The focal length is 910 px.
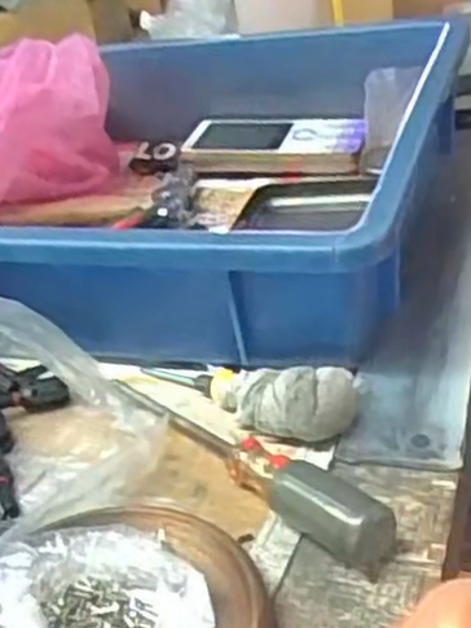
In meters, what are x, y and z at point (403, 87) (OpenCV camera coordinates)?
(0.099, -0.131, 0.555)

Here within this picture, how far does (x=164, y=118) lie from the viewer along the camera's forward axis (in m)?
0.678

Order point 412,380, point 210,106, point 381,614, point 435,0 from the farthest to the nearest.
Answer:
point 435,0 > point 210,106 > point 412,380 > point 381,614

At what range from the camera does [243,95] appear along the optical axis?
65.4 centimetres

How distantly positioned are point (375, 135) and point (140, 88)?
18.7 centimetres

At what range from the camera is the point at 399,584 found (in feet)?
1.048

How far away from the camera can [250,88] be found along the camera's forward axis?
65.2 cm

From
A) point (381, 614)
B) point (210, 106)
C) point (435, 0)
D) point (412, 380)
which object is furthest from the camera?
point (435, 0)

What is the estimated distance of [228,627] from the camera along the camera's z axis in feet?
0.981

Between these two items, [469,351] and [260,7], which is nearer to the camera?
[469,351]

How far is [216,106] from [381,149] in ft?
0.468

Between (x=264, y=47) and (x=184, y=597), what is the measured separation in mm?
432

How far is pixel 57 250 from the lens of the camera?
0.421 meters

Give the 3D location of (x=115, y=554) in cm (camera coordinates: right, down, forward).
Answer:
(-4.3, 8.6, 31.7)

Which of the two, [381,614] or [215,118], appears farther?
[215,118]

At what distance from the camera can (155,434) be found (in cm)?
40.9

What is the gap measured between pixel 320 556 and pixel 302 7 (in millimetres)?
490

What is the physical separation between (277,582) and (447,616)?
4.45 inches

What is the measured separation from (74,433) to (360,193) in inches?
9.32

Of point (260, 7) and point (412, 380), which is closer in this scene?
point (412, 380)

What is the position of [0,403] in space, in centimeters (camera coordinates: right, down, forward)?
(-11.3, 4.3, 43.6)

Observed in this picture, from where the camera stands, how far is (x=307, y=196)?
1.854 feet

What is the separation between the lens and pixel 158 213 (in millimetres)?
564
